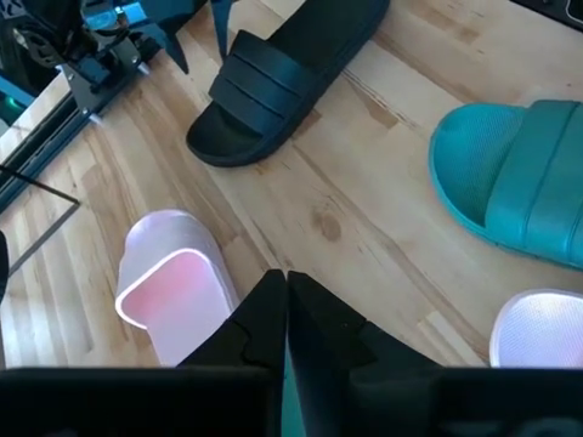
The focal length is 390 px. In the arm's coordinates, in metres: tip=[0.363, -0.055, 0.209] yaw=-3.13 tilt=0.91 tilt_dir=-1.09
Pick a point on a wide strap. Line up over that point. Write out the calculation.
Wide strap: pixel (564, 208)
Spot straight below the gripper: (423, 359)
Gap right in the image ≈ 0.098 m
Gap up in the image ≈ 0.073 m
Image right, in the arm's axes = (cos(yaw), sin(yaw)) = (cos(-3.13), sin(-3.13)) = (-1.000, -0.012)
Image up, in the arm's axes = (-sin(yaw), cos(yaw)) = (0.012, -1.000)
Move = gap right * image right + gap up * image up = 0.098 * (-1.000, -0.012) + 0.073 * (0.012, -1.000) = (-0.097, -0.074) m
Target = tip + move = (0.363, -0.055) + (-0.097, -0.074) = (0.266, -0.129) m
Length of the move = sqrt((-0.097)^2 + (-0.074)^2) = 0.122 m
Lined up already (within 0.02 m)? 0.122 >= 0.02, so no
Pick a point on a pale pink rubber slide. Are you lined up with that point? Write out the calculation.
Pale pink rubber slide: pixel (175, 301)
Spot straight below the gripper: (423, 359)
Gap right in the image ≈ -0.197 m
Gap up in the image ≈ 0.057 m
Image right, in the arm's axes = (cos(yaw), sin(yaw)) = (cos(-3.13), sin(-3.13)) = (-1.000, -0.012)
Image up, in the arm's axes = (-sin(yaw), cos(yaw)) = (0.012, -1.000)
Move = gap right * image right + gap up * image up = -0.197 * (-1.000, -0.012) + 0.057 * (0.012, -1.000) = (0.198, -0.055) m
Target = tip + move = (0.363, -0.055) + (0.198, -0.055) = (0.561, -0.110) m
Length of the move = sqrt(0.198^2 + (-0.055)^2) = 0.205 m
Lined up (within 0.02 m)? 0.205 >= 0.02, so no
